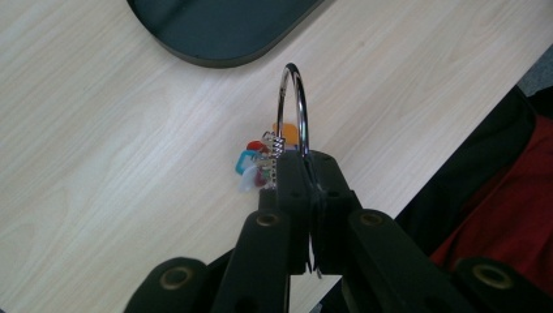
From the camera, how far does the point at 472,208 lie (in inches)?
13.62

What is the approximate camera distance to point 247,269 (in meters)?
0.056

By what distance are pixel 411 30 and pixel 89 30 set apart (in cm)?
30.6

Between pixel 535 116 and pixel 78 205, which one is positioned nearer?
pixel 78 205

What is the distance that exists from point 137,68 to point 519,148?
1.466ft

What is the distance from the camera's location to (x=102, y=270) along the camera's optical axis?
10.16 inches

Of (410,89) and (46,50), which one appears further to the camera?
(410,89)

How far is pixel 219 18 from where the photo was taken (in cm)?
26.3

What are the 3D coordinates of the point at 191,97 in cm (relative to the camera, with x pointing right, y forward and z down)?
(-7.9, 26.2, -5.5)

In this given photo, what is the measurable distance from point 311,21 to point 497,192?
30.1cm

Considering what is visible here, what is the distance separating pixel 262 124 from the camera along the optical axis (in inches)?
10.72

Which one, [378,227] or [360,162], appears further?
[360,162]

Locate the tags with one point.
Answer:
(256,163)

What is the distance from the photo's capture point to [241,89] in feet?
0.879

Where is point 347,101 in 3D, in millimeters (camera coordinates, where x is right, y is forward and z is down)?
(71, 282, -56)

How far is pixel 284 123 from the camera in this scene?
269 millimetres

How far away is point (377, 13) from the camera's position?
282mm

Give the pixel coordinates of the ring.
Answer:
(295, 103)

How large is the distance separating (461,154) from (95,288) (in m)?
0.433
